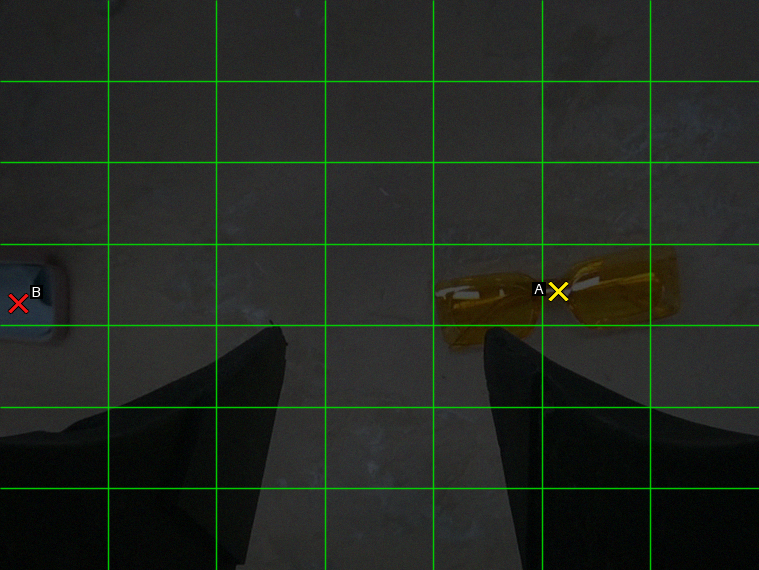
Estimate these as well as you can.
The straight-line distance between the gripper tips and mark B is 42.7 centimetres.
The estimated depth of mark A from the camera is 28.5 centimetres.
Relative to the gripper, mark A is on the right.
